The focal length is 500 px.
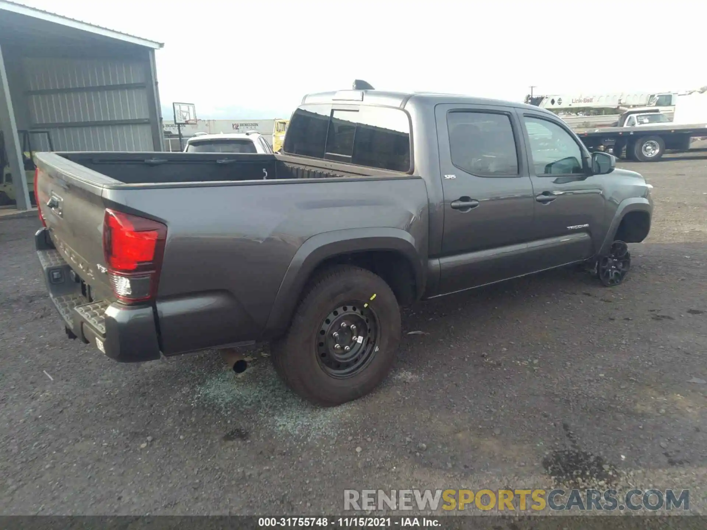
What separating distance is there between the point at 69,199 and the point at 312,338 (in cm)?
152

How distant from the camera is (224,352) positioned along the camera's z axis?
2.85 meters

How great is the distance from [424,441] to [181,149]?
14207mm

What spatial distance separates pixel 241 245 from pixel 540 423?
6.57 ft

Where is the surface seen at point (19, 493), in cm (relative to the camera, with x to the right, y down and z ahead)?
(-158, 108, 237)

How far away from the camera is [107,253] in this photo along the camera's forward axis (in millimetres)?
2307

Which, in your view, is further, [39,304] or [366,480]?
[39,304]

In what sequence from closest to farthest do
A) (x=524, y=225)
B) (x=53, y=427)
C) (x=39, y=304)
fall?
(x=53, y=427)
(x=524, y=225)
(x=39, y=304)

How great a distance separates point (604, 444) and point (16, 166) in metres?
11.5

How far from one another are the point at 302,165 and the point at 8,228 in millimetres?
6936

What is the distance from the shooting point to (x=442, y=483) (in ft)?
8.15

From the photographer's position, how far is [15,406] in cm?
308

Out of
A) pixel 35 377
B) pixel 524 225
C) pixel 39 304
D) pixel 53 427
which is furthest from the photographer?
pixel 39 304

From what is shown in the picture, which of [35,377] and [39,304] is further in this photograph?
[39,304]

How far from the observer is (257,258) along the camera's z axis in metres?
2.56

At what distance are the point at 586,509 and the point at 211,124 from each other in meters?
34.5

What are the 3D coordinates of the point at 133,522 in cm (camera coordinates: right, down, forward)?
(-98, 114, 222)

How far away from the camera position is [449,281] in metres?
3.63

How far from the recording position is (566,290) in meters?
5.22

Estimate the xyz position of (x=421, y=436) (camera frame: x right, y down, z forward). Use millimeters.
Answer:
(384, 968, 2826)

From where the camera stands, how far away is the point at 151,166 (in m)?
4.02

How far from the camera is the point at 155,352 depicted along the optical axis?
2.41 metres
